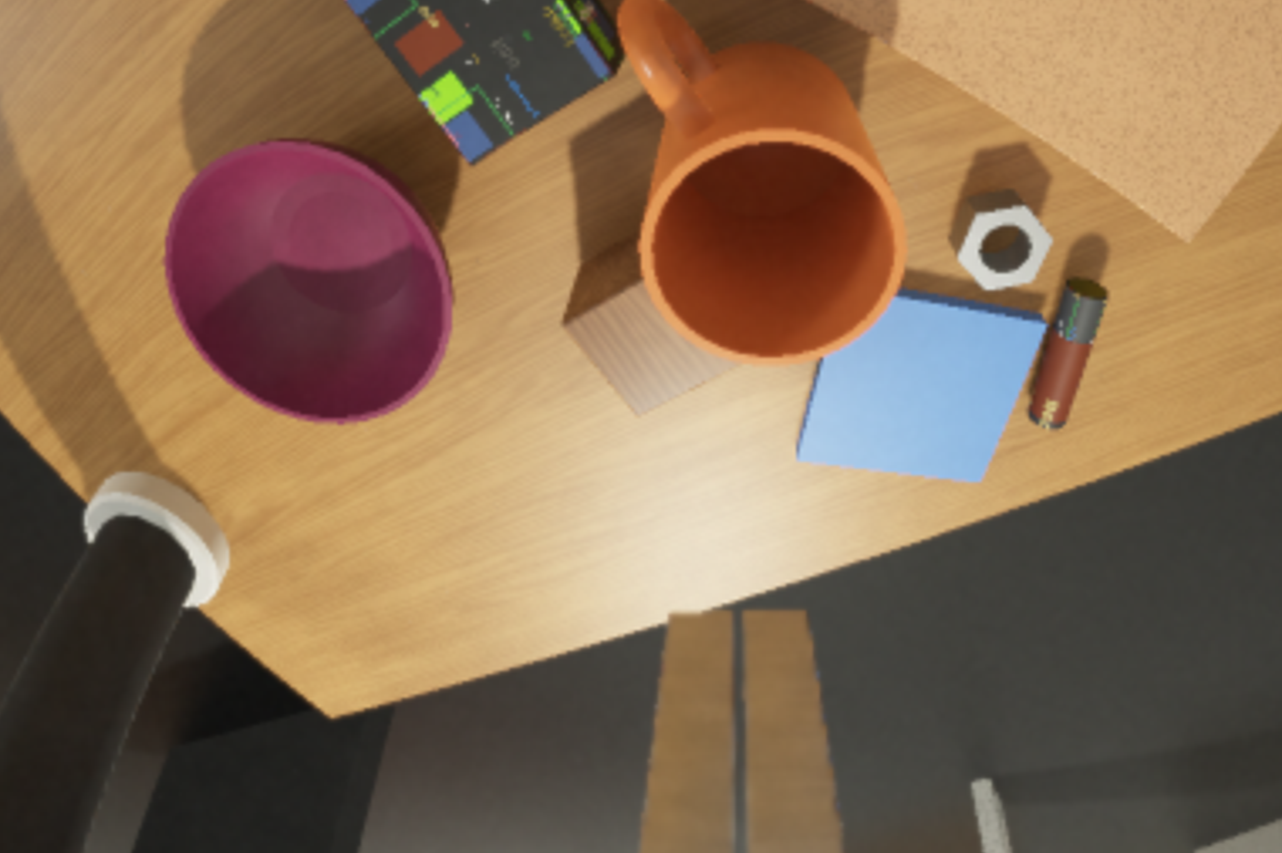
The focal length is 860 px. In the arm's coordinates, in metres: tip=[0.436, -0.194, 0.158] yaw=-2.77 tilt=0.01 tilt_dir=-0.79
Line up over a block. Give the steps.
Block: at (632, 332)
Spot straight below the gripper: (732, 100)
Offset right in the picture ≈ -0.034 m
Offset up in the picture ≈ -0.067 m
Picture right, in the arm's axes = (cos(yaw), sin(yaw)) = (cos(-2.77), sin(-2.77)) = (-0.932, -0.363)
Picture up, in the arm's axes = (-sin(yaw), cos(yaw)) = (0.363, -0.932)
Move = offset right × picture right + offset up × picture up = -0.034 × (-0.932, -0.363) + (-0.067) × (0.363, -0.932) = (0.007, 0.075) m
Target = tip + move = (0.436, -0.194) + (0.007, 0.075) = (0.443, -0.119) m
Length of the move = √(0.007² + 0.075²) = 0.075 m
Lined up before moving (within 0.02 m)? 0.075 ≥ 0.02, so no
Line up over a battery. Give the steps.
Battery: at (1067, 352)
Spot straight below the gripper: (732, 100)
Offset right in the picture ≈ 0.134 m
Offset up in the picture ≈ -0.094 m
Picture right, in the arm's axes = (cos(yaw), sin(yaw)) = (cos(-2.77), sin(-2.77)) = (-0.932, -0.363)
Picture up, in the arm's axes = (-sin(yaw), cos(yaw)) = (0.363, -0.932)
Move = offset right × picture right + offset up × picture up = 0.134 × (-0.932, -0.363) + (-0.094) × (0.363, -0.932) = (-0.159, 0.039) m
Target = tip + move = (0.436, -0.194) + (-0.159, 0.039) = (0.277, -0.155) m
Length of the move = √((-0.159)² + 0.039²) = 0.164 m
Lined up before moving (within 0.02 m)? 0.164 ≥ 0.02, so no
